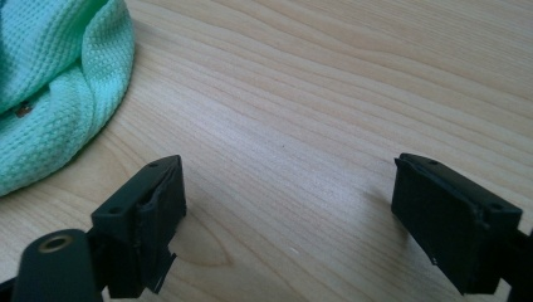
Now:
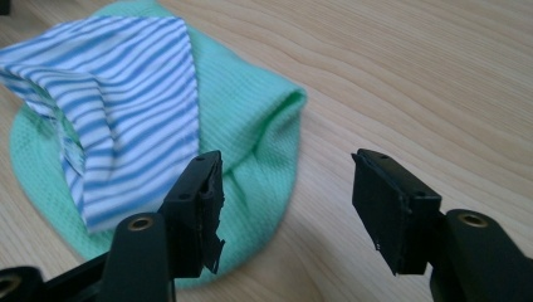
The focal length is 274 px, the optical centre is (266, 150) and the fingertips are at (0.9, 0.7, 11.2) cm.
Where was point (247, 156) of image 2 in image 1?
[67, 70]
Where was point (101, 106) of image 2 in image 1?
out of view
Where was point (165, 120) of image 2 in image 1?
out of view
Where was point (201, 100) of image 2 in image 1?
[5, 13]
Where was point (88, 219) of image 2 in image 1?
out of view
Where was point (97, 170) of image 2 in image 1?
out of view
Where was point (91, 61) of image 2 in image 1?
out of view
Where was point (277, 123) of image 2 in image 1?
[92, 28]
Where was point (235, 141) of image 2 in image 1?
[41, 48]
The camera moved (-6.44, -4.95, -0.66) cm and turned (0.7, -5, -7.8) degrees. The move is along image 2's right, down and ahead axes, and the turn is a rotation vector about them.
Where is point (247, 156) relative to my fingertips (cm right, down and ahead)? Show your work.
Same point in image 1: (67, 70)
Lens distortion: small
With the camera's turn undone = (67, 70) rotated by (-0.7, 5, 7.8) degrees = (113, 55)
Parallax in x = 113 - 247 = -134 px
Pixels from centre = 113 - 266 = -153 px
Depth = (focal length × move right - pixels from centre × move ahead) / parallax = (274 × (-6.44) - (-153) × (-0.66)) / (-134) = (-1764.56 - 100.98) / (-134) = -1865.54 / (-134) = 13.9 cm
Right of the camera = (x - centre x) × depth / focal length = (247 - 266) × 13.9 / 274 = -1.0 cm
Down from the camera = (y - centre y) × depth / focal length = (156 - 150) × 13.9 / 274 = 0.3 cm
From the fingertips = (right, down, depth) - fingertips = (-1.0, 0.3, 13.9) - (0.9, 0.7, 11.2) = (-1.9, -0.4, 2.7) cm
Between the fingers? no
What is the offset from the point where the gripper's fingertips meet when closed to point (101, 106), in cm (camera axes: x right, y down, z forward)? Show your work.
Same point in image 1: out of view, so can't triangulate
Depth by eye ≈ 13.8 cm
Right of the camera = (x - centre x) × depth / focal length = (101 - 266) × 13.8 / 274 = -8.3 cm
Down from the camera = (y - centre y) × depth / focal length = (106 - 150) × 13.8 / 274 = -2.2 cm
From the fingertips = (right, down, depth) - fingertips = (-8.3, -2.2, 13.8) - (0.9, 0.7, 11.2) = (-9.2, -2.9, 2.6) cm
Between the fingers? no
